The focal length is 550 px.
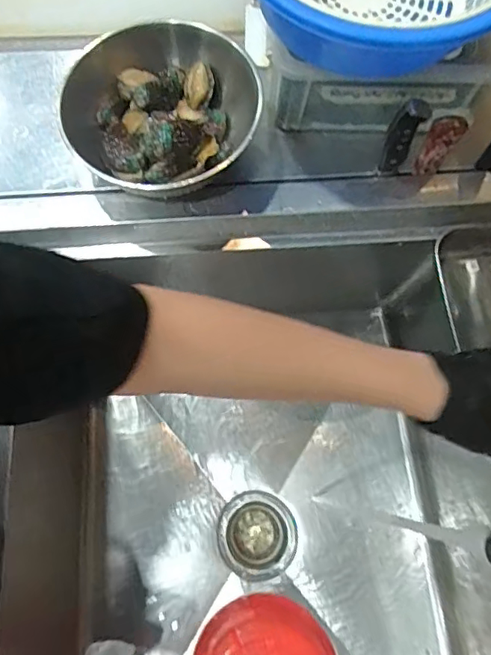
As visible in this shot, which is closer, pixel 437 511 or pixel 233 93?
pixel 233 93

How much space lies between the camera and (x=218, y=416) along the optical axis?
2.881 ft

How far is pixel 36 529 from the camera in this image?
79.3cm

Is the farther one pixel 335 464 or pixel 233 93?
pixel 335 464

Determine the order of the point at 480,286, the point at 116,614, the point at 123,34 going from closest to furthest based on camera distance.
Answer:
the point at 123,34 → the point at 480,286 → the point at 116,614

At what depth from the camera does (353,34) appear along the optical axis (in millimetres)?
426

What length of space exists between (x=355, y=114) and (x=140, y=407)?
531 millimetres

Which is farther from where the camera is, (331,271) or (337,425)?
(337,425)

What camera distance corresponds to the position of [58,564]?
80.3 cm

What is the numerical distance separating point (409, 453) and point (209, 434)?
0.31 meters

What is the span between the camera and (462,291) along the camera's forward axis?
2.143ft

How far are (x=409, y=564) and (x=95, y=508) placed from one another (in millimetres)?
454

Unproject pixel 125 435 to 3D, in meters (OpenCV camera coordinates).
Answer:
(-0.186, 0.162, 0.856)

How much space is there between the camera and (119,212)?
60.6 centimetres

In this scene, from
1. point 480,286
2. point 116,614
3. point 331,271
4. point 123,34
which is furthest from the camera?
point 116,614

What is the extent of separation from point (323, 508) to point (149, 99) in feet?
2.05

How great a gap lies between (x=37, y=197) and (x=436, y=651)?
78.8 cm

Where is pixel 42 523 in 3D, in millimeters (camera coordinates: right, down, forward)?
(-288, 271, 796)

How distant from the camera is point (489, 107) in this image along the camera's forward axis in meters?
0.68

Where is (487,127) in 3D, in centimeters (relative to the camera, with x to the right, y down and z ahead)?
(31.2, -25.9, 69.9)

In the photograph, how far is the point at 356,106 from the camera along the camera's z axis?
60.7 centimetres

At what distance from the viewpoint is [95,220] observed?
608 millimetres

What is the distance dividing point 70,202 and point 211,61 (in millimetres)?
233
